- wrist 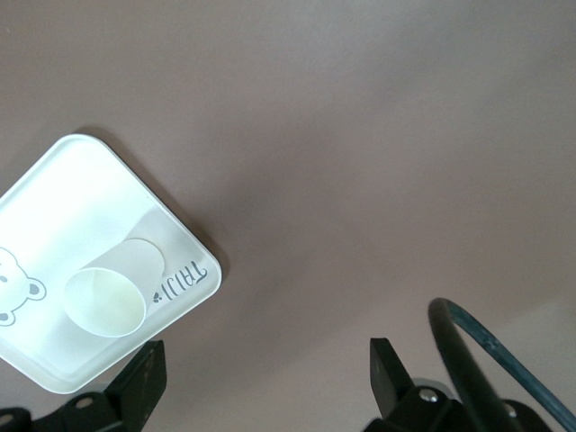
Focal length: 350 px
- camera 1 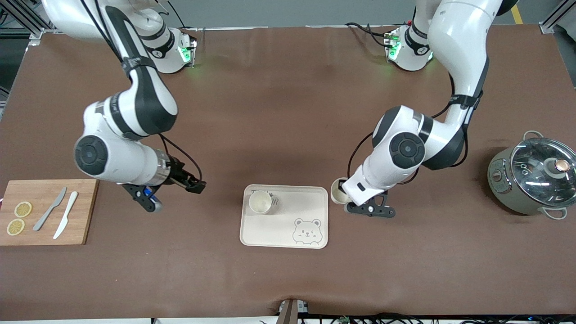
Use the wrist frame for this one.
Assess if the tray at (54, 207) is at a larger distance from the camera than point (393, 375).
yes
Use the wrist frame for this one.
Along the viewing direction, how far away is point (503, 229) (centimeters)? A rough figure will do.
about 37 centimetres
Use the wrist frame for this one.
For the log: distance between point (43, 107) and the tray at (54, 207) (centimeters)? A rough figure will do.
about 10 centimetres
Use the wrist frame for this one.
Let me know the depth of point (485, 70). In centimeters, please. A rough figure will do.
about 31 centimetres
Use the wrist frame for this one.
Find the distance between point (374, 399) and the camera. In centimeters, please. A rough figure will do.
about 46 centimetres
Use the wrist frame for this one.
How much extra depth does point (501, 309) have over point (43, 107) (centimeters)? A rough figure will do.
about 7 centimetres
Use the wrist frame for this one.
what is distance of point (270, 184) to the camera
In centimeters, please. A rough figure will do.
about 36 centimetres
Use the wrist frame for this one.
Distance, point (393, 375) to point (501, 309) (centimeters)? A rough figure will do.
about 37 centimetres
